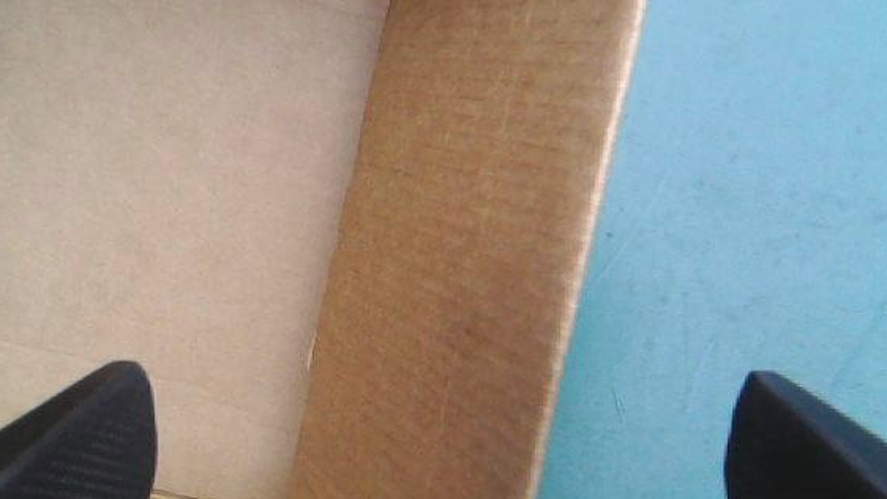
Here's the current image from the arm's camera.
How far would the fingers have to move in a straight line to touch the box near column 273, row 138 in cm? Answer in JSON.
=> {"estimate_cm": 16}
